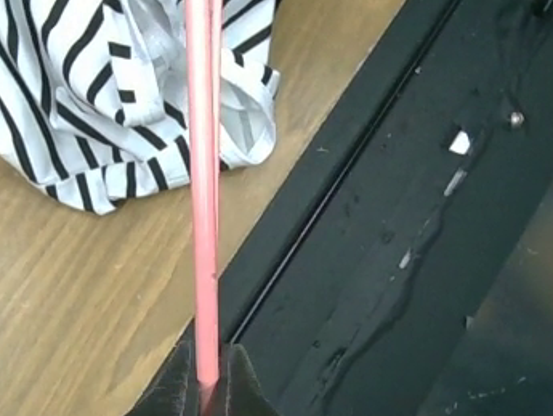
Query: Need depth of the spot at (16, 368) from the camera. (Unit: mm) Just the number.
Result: 337
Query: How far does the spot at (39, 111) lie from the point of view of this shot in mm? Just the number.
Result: 332
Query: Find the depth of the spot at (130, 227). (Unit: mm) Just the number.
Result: 363
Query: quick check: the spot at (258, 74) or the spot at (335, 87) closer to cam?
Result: spot at (258, 74)
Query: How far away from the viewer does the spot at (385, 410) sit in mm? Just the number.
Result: 392
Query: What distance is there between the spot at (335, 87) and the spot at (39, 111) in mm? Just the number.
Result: 181
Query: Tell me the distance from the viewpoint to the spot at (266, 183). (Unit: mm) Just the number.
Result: 389
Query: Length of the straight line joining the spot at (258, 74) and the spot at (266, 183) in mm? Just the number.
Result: 82
